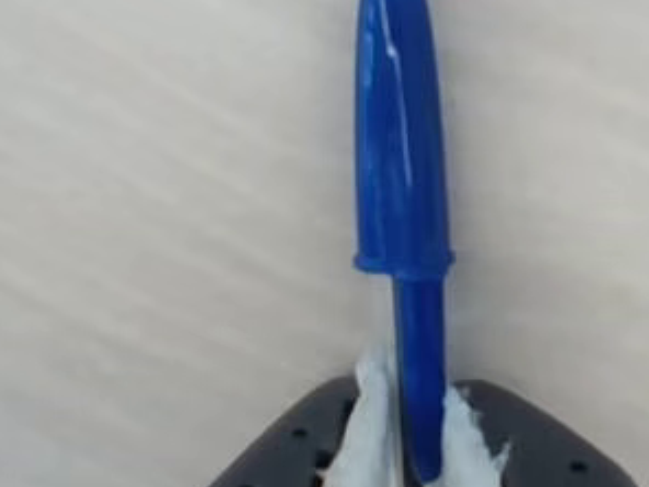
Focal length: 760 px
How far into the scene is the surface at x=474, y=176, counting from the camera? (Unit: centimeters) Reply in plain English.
11.2 cm.
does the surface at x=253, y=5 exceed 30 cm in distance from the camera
No
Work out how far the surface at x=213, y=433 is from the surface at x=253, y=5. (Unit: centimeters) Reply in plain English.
Estimated: 6.6 cm.
